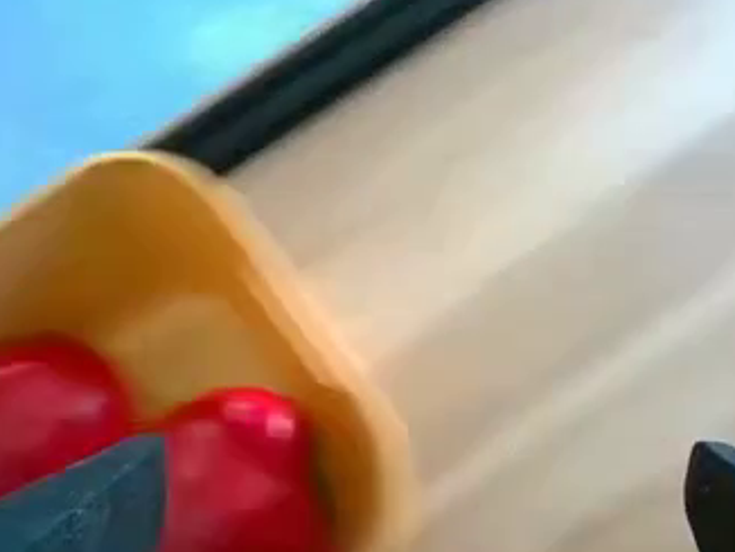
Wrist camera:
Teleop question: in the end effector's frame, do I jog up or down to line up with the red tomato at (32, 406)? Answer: Down.
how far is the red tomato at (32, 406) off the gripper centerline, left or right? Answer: 103 mm to the left.
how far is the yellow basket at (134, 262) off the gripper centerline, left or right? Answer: 80 mm to the left.
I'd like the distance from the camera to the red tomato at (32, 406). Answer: 219 mm.
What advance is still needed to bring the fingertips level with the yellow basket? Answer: 141 mm.
